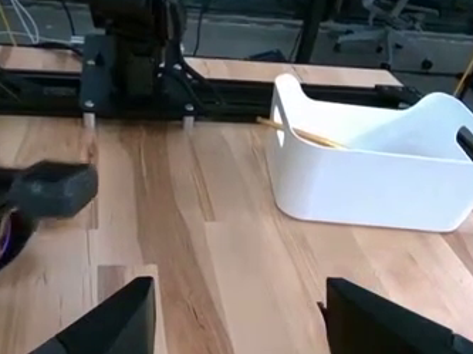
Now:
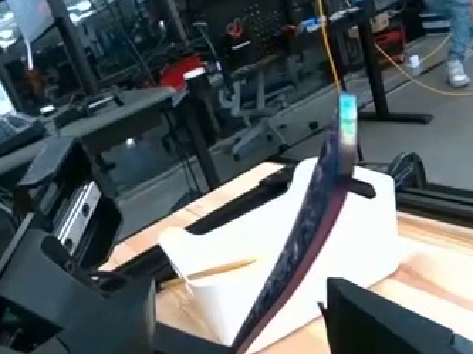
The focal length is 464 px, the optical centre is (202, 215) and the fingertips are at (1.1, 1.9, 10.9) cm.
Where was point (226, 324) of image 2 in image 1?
[305, 187]
